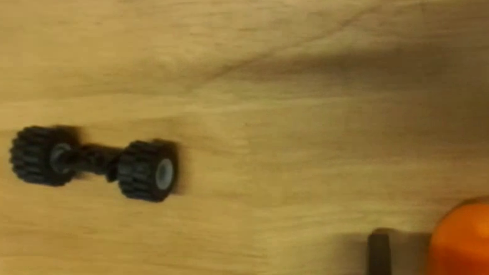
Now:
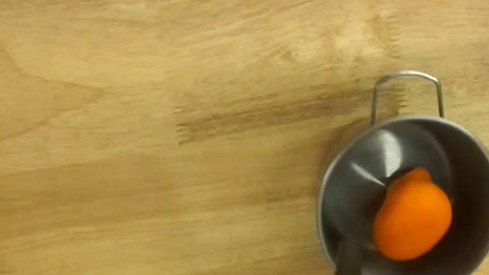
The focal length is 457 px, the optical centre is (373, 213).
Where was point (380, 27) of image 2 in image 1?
out of view
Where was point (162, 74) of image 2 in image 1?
out of view
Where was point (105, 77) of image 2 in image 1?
out of view
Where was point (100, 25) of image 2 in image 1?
out of view
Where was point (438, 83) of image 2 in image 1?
out of view
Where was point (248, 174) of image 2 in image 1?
out of view
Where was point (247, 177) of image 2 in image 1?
out of view
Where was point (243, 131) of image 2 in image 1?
out of view
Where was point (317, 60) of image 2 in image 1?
out of view
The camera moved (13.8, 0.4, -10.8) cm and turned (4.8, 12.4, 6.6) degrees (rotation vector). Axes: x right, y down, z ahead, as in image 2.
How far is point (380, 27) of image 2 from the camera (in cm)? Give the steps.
Same point in image 1: out of view, so can't triangulate
Depth ≈ 26.7 cm
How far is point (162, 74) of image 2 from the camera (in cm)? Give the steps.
Same point in image 1: out of view, so can't triangulate
Depth ≈ 25.7 cm
